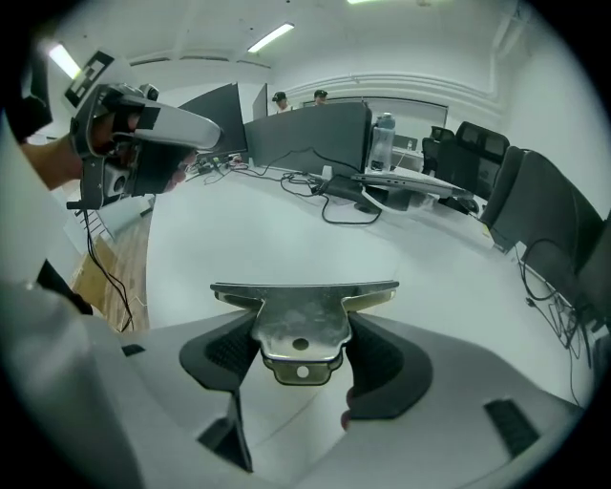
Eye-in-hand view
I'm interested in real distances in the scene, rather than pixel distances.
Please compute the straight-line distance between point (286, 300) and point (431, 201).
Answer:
About 37.0 cm.
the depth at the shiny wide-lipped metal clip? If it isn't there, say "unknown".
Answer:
About 7.5 cm.
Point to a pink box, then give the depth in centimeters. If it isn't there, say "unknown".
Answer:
unknown
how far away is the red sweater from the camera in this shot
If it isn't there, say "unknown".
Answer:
unknown
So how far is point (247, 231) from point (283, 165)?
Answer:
About 46.7 cm.
